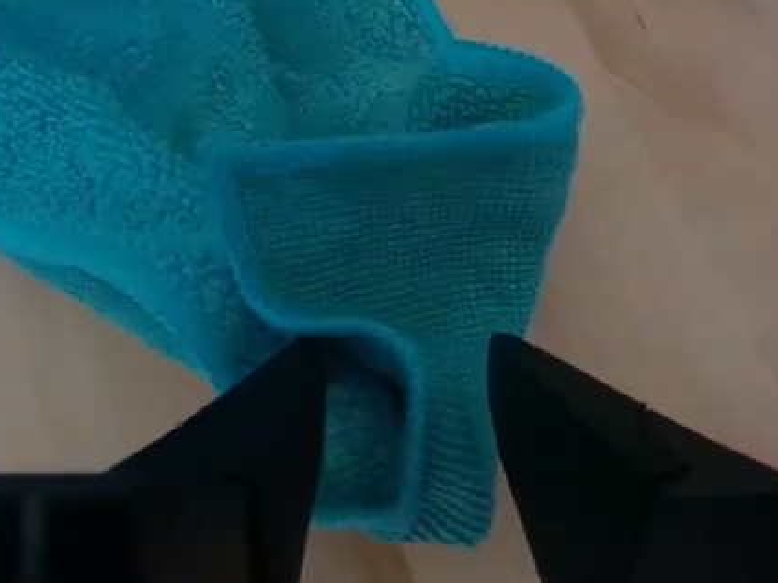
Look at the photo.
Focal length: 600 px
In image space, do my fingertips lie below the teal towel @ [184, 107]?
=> yes
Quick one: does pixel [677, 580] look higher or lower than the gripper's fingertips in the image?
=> lower
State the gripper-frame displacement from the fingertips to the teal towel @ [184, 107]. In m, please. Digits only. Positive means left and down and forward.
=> (0.053, -0.042, 0.048)
